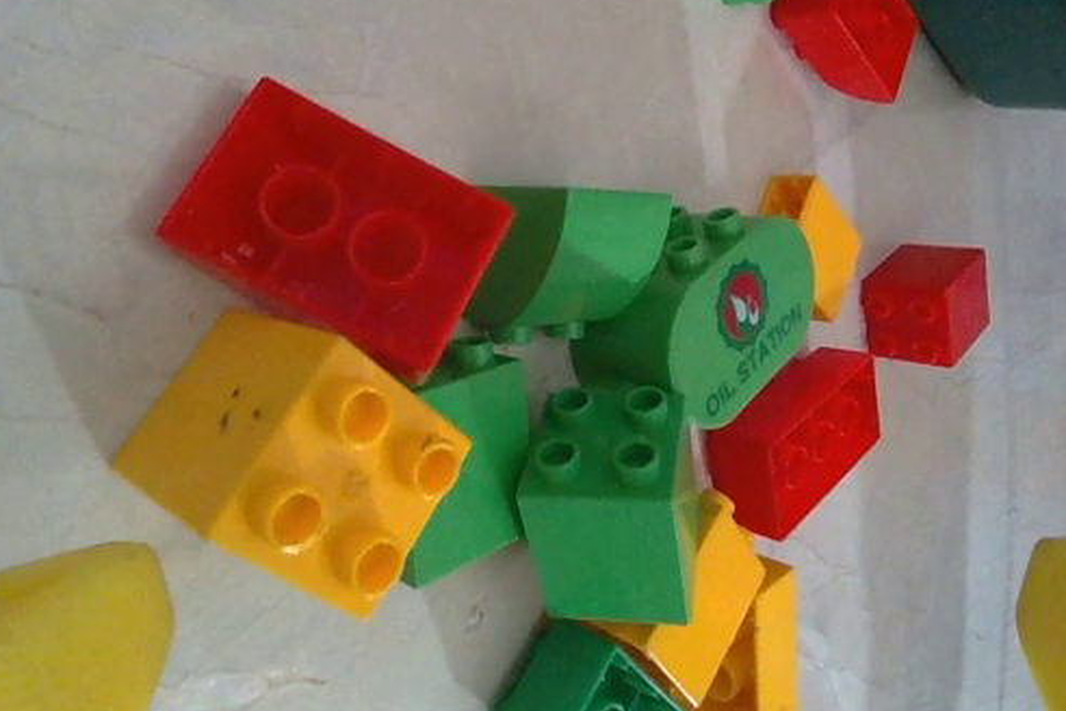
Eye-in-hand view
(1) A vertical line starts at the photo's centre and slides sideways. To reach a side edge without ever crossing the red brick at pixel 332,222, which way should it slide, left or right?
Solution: right
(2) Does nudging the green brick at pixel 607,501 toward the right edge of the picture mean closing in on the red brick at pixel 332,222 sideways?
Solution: no
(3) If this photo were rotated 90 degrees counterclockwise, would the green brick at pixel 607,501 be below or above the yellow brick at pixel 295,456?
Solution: above
